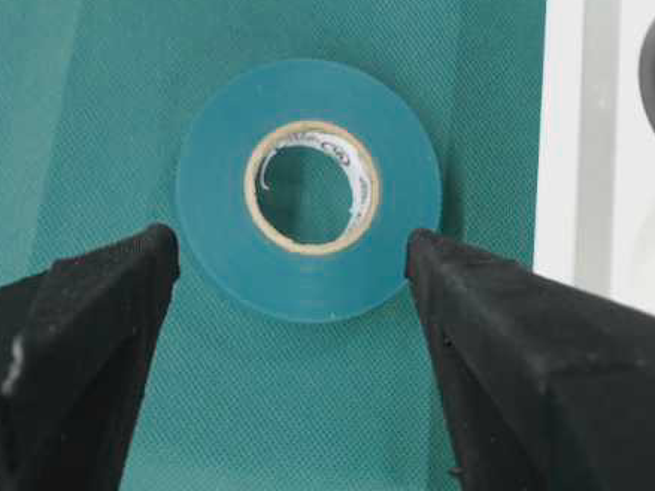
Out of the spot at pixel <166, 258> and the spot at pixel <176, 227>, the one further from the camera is the spot at pixel <176, 227>.
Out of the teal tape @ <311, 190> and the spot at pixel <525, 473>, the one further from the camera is the teal tape @ <311, 190>.
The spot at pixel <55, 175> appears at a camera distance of 0.262 m.
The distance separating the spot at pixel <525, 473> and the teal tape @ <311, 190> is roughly 0.166 m.
